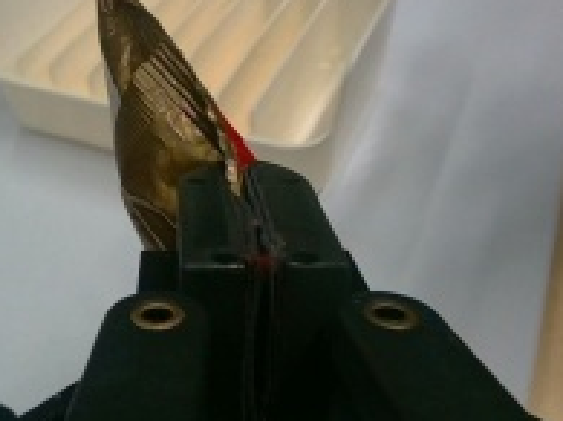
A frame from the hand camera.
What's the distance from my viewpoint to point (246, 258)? About 8.2 cm.
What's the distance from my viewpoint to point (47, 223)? About 34.1 cm.
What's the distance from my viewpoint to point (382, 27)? About 33.3 cm.
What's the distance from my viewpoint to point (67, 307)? About 30.5 cm.
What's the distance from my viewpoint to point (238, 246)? About 8.4 cm.
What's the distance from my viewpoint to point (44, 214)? About 34.6 cm.
